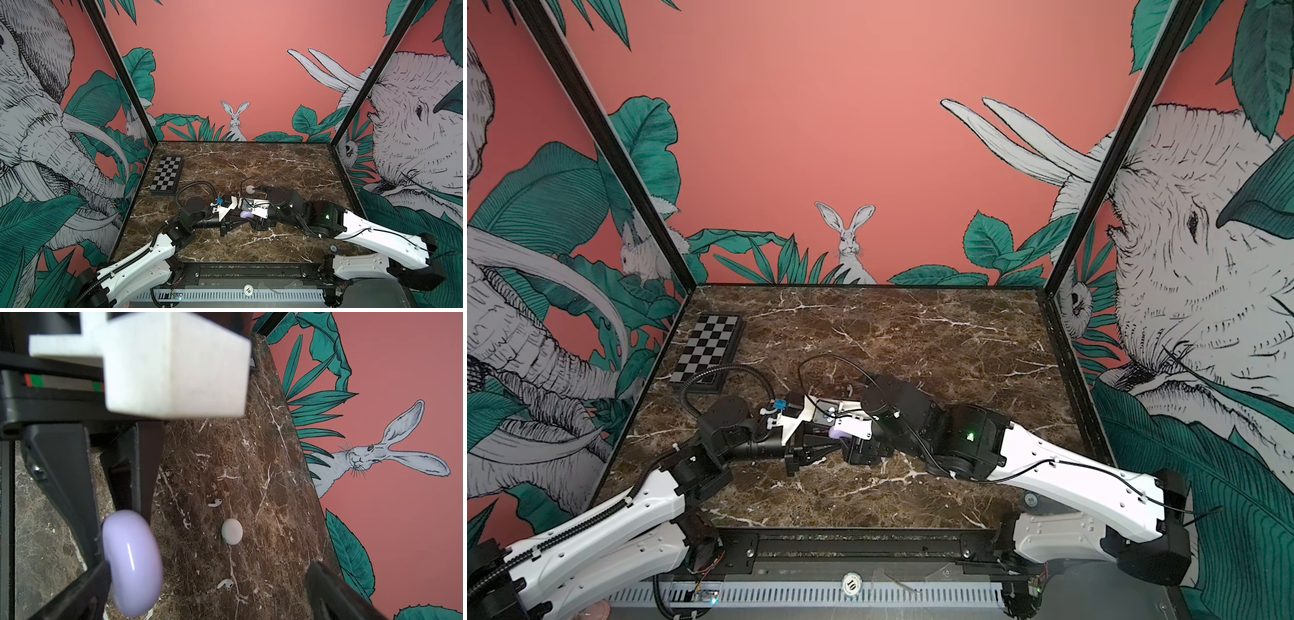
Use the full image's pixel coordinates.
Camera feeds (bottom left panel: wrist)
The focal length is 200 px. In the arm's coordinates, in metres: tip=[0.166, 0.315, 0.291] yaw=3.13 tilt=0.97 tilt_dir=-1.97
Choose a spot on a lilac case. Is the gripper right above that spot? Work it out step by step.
Lilac case: at (133, 562)
Spot straight below the gripper: (119, 557)
Error right in the image ≈ -0.031 m, ignoring height (the point only appears right of the landing spot because of the viewpoint)
Error up in the image ≈ 0.005 m, ignoring height (the point only appears below the landing spot because of the viewpoint)
Image right, in the arm's axes = (cos(yaw), sin(yaw)) = (cos(3.13), sin(3.13)) = (-1.000, 0.012)
Image up, in the arm's axes = (-sin(yaw), cos(yaw)) = (-0.012, -1.000)
Move = error right · image right + error up · image up = -0.031 · (-1.000, 0.012) + 0.005 · (-0.012, -1.000) = (0.031, -0.005) m
Goal = tip + move = (0.166, 0.315) + (0.031, -0.005) = (0.197, 0.310) m
Length of the move = √(0.031² + (-0.005)²) = 0.031 m
Lined up (within 0.02 m)? 0.031 ≥ 0.02, so no
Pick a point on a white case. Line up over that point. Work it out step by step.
White case: at (231, 531)
Spot straight below the gripper: (119, 557)
Error right in the image ≈ 0.211 m
Error up in the image ≈ 0.044 m
Image right, in the arm's axes = (cos(yaw), sin(yaw)) = (cos(3.13), sin(3.13)) = (-1.000, 0.012)
Image up, in the arm's axes = (-sin(yaw), cos(yaw)) = (-0.012, -1.000)
Move = error right · image right + error up · image up = 0.211 · (-1.000, 0.012) + 0.044 · (-0.012, -1.000) = (-0.212, -0.041) m
Goal = tip + move = (0.166, 0.315) + (-0.212, -0.041) = (-0.046, 0.274) m
Length of the move = √((-0.212)² + (-0.041)²) = 0.216 m
Already lined up (within 0.02 m)? 0.216 ≥ 0.02, so no
